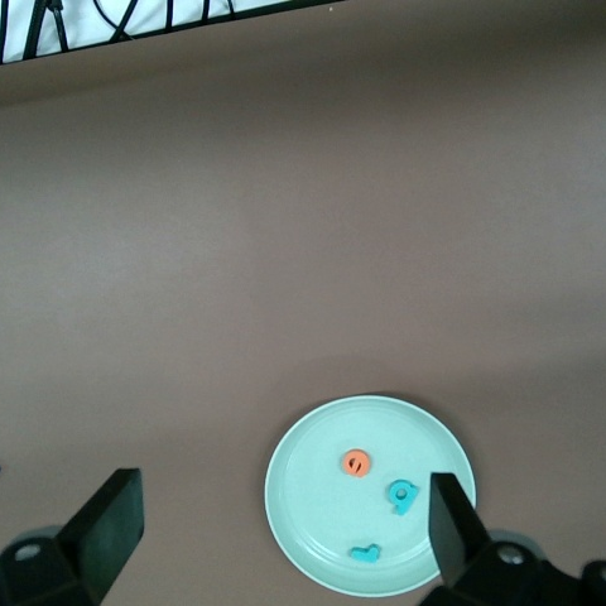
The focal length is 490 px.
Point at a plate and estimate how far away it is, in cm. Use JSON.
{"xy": [335, 518], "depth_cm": 48.4}
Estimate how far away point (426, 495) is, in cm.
47.5
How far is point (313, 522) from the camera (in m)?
0.485
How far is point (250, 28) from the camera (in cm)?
46.0
